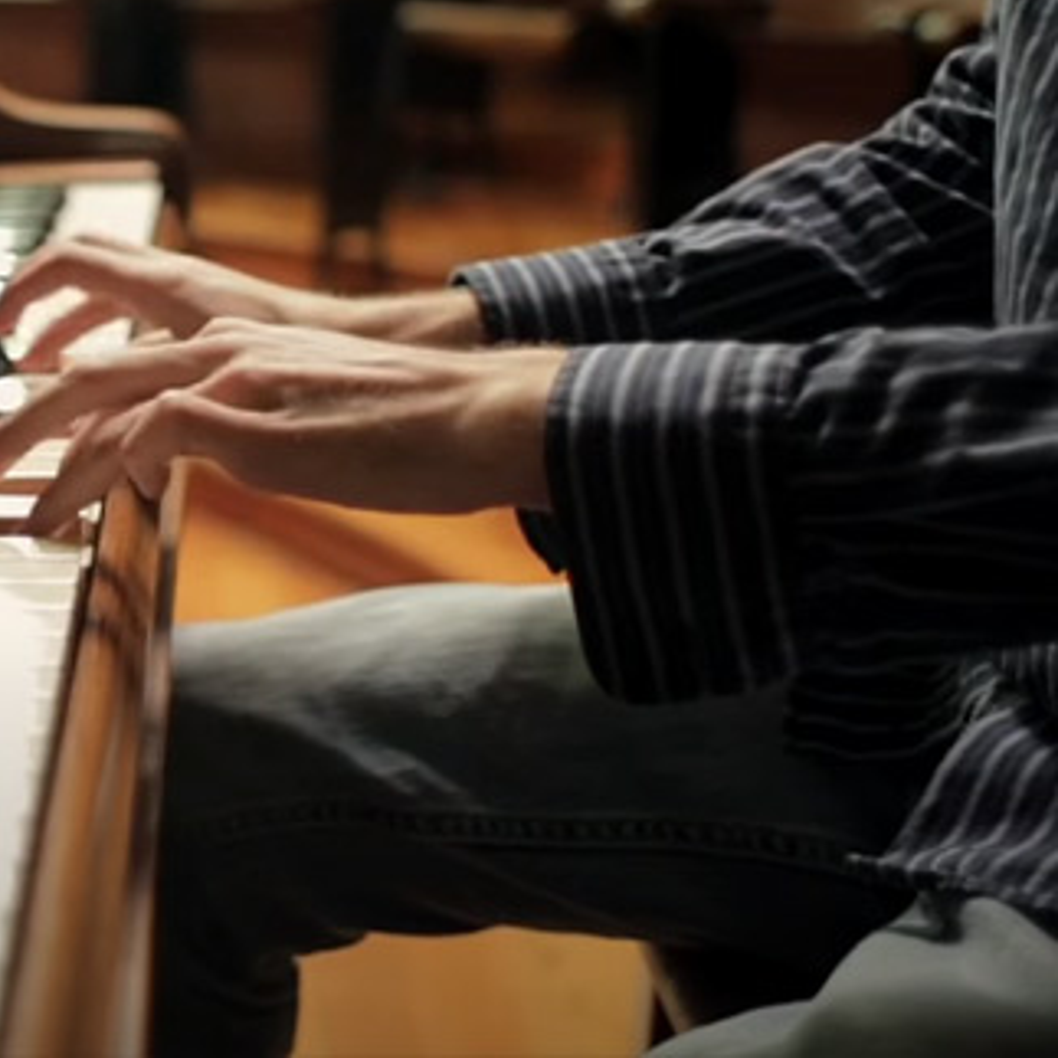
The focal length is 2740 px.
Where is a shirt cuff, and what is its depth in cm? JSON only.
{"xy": [676, 512], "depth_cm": 74.9}
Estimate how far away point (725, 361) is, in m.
0.752
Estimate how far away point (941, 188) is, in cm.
97.7
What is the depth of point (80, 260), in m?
1.009
